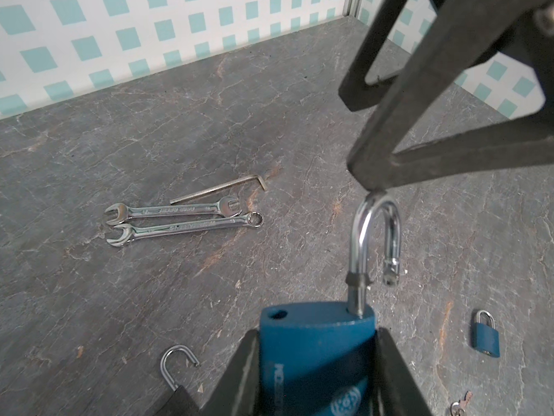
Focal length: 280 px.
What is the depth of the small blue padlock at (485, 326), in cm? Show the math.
Real span ≈ 4.6 cm
Edges: (484, 309), (487, 354)
Apparent span = √((487 - 484)² + (354 - 309)²) = 45 px
Depth = focal length · real span / apparent span = 280 · 4.6 / 45 = 28.6 cm
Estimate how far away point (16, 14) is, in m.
0.357
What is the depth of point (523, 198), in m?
0.433
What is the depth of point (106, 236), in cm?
30.6
